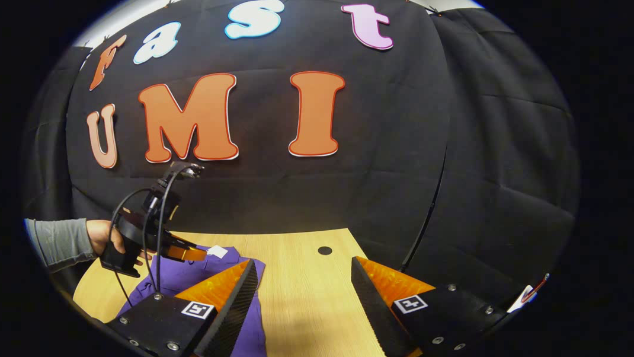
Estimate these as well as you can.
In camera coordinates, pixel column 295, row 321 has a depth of 13 inches.
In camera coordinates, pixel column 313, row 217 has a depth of 29 inches.
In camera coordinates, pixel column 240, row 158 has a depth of 22 inches.
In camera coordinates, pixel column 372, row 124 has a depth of 24 inches.
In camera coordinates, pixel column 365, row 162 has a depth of 26 inches.
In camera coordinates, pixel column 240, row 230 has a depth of 28 inches.
